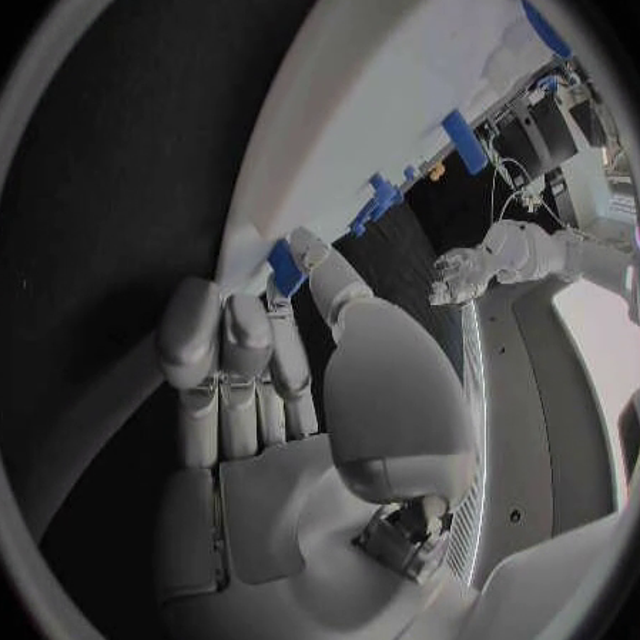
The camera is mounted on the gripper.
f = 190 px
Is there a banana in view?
No, there is no banana in view.

does the spot at x=465, y=143 exceed 4cm in distance from the camera
True or false?
True.

Tell me if the spot at x=171, y=282 is nearer to the camera than 4cm. True or false?
False.

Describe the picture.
A wide-angle wrist view shows a grey robot hand at a pale surface with blue pieces along it, and another robot hand and arm to the right.

What's the depth of the blue peg located at x=284, y=267 in this frame (cm)?
Approx. 11.6cm.

In the actual world, the blue peg located at x=284, y=267 is how far from the spot at x=220, y=255 (cm)?
Approx. 4.3cm.

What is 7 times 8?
7 times 8 is 56.

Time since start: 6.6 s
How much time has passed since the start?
6.6 s

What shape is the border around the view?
Round, like a circle

